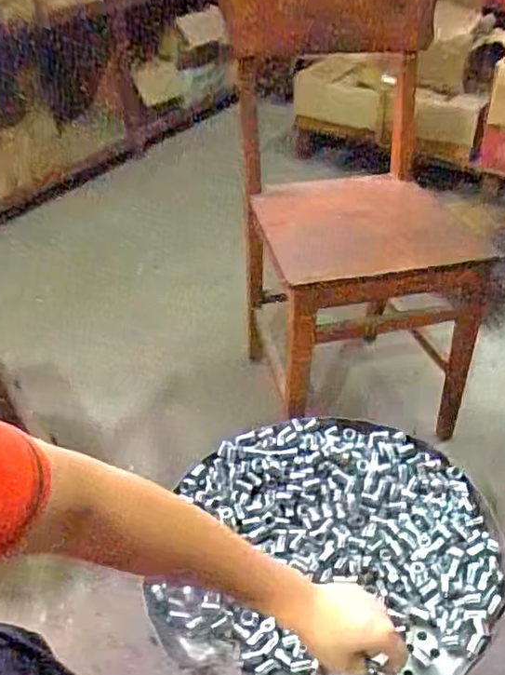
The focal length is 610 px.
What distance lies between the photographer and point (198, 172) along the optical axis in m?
1.319

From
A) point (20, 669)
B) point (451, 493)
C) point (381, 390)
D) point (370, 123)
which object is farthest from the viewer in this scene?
point (370, 123)

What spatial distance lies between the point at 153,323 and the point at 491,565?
1.127 metres

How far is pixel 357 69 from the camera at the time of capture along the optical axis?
2.373 metres

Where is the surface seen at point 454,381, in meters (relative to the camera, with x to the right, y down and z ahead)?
(0.464, 0.102, 1.352)

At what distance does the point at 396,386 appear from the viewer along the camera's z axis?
1.449m

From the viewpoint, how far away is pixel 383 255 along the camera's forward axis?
123.9 cm

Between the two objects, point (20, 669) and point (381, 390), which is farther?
point (381, 390)

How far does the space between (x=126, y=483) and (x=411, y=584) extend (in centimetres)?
35.3

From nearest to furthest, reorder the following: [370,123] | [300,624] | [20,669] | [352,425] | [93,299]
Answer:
[20,669] < [300,624] < [352,425] < [93,299] < [370,123]

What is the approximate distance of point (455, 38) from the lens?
2.388m

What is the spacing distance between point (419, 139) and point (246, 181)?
131.8cm

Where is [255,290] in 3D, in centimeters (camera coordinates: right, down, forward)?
(1.5, -9.5, 141.7)

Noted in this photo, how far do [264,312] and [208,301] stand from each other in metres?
0.155

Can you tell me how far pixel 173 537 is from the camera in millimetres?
426

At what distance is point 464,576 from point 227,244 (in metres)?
0.950

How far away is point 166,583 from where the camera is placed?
616 millimetres

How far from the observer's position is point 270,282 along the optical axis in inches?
54.07

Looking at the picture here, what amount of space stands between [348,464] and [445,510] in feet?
0.436

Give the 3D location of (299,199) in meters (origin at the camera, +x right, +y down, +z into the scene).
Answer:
(0.100, -0.260, 1.260)

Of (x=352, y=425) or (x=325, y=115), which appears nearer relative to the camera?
(x=352, y=425)

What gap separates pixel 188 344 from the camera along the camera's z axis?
5.136 feet
